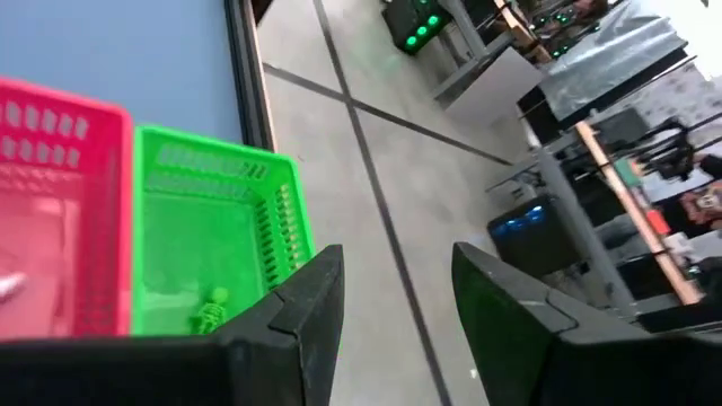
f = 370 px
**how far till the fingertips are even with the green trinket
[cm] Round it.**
10 centimetres

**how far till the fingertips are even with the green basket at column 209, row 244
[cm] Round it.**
14 centimetres

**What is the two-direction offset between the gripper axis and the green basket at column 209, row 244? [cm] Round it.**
12 centimetres left; 7 centimetres down

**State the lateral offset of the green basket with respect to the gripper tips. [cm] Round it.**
12 centimetres left

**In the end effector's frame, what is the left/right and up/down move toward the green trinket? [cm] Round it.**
11 centimetres left; 9 centimetres down

